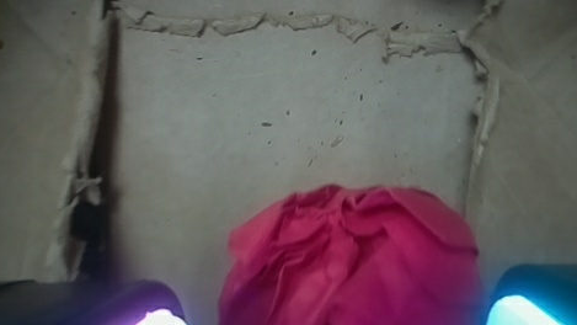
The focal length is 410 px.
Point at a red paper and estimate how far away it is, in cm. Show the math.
Pixel: (348, 281)
Endpoints: (226, 280), (479, 293)
Size in pixels = sqrt((479 - 226)^2 + (293 - 280)^2) = 253 px
Actual size: about 5.3 cm
Depth = focal length * actual size / size in pixels = 410 * 5.3 / 253 = 8.6 cm
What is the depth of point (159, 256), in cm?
11.5
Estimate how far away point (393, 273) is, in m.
0.076
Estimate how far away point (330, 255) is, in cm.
8.7
